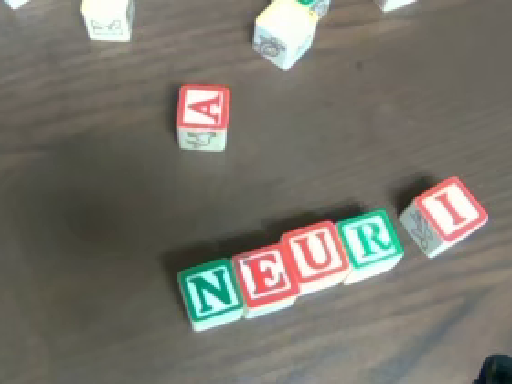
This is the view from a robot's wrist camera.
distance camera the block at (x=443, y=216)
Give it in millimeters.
about 324 mm
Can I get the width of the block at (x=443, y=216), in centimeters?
about 3.9 cm
